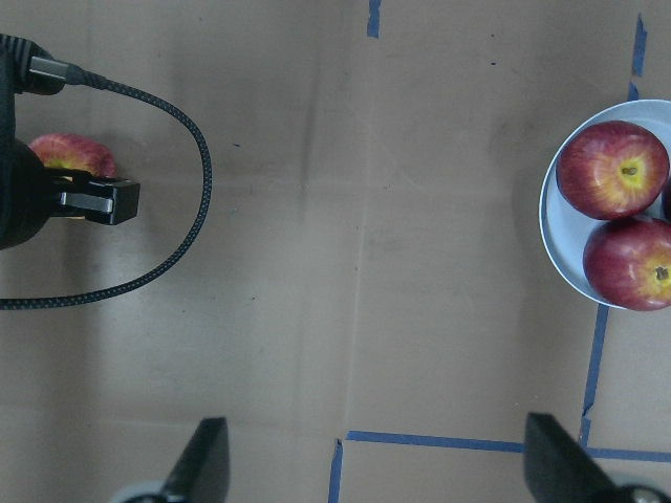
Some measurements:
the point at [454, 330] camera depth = 45.6 cm
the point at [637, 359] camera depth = 45.8 cm
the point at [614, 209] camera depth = 37.5 cm
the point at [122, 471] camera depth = 47.4 cm
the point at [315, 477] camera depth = 47.6 cm
